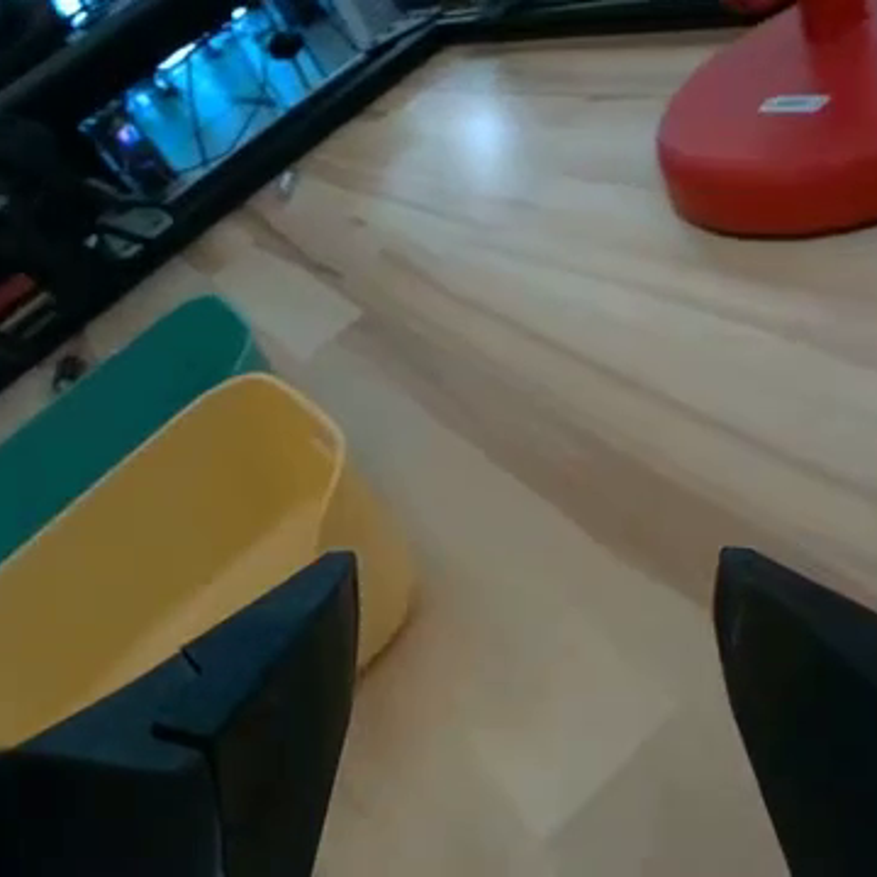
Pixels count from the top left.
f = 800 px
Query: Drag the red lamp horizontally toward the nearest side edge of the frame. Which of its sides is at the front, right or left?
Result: Right
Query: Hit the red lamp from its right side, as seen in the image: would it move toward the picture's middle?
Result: Yes
